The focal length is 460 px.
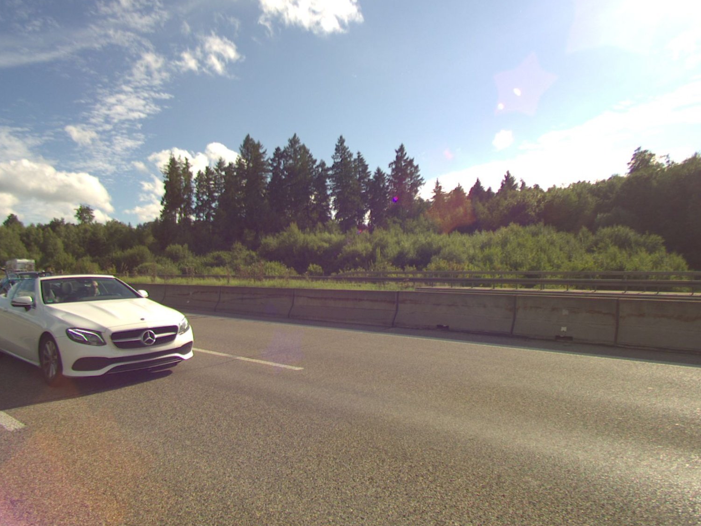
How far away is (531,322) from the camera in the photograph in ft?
31.3

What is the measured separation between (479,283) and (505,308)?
63.7 feet

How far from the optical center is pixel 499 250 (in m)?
66.5

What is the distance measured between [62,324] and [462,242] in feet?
238

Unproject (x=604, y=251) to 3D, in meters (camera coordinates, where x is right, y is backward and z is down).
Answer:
(34.36, -66.18, -1.51)

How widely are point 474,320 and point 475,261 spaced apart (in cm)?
5808

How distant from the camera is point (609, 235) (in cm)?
7123

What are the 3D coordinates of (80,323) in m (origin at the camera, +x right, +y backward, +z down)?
(-4.03, -6.66, 0.88)

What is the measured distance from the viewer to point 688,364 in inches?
292

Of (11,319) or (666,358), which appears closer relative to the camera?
(11,319)

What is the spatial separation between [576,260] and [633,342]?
60.9 m

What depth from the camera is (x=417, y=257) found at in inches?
2673

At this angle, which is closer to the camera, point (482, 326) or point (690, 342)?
point (690, 342)

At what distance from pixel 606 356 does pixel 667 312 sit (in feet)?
4.11

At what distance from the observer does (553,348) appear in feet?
28.8

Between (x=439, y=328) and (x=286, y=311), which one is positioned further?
(x=286, y=311)

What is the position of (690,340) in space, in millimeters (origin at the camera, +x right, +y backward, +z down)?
(5499, -8009, 1228)

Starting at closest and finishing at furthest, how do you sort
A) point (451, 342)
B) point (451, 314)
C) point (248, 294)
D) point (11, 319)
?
1. point (11, 319)
2. point (451, 342)
3. point (451, 314)
4. point (248, 294)

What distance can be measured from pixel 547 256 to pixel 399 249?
75.9ft

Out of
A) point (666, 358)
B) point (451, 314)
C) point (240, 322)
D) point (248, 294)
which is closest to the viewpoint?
point (666, 358)

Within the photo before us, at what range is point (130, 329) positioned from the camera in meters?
7.38

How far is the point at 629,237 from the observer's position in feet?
226

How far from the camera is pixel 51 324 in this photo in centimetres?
645
